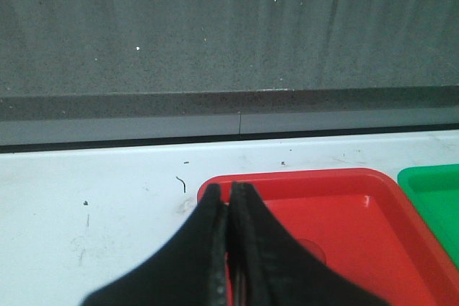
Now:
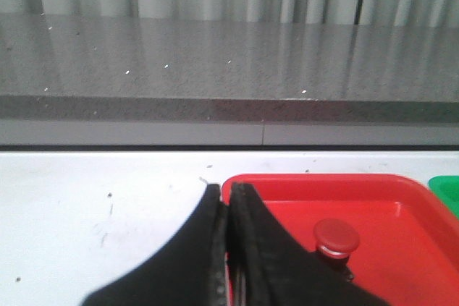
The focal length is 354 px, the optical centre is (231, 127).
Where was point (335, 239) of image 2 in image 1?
hidden
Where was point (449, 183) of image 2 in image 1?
[418, 175]
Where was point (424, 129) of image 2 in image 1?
[399, 112]
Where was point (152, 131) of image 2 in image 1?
[126, 125]
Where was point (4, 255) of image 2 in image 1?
out of view
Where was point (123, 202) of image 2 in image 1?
[101, 208]
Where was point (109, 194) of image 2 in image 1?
[84, 202]
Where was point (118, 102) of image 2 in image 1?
[88, 100]
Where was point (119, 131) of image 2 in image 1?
[92, 126]
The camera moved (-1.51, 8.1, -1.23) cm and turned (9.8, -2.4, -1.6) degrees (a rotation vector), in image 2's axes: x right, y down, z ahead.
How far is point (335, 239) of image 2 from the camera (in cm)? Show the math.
In image 1: hidden, so can't triangulate
Depth ≈ 30.2 cm
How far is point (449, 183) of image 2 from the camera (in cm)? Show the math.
In image 1: (418, 175)
Lens distortion: small
With the camera's turn undone = (418, 175) rotated by (-9.8, 2.4, 1.6) degrees = (443, 247)
Parallax in y = 247 − 183 = 64 px
Pixels from centre = 247 − 127 = 120 px
Depth = (focal length × move down − pixels from centre × move ahead) ÷ parallax = (354 × 8.1 − 120 × (-1.23)) ÷ 64 = (2867.4 − (-147.6)) ÷ 64 = 3015 ÷ 64 = 47.1 cm
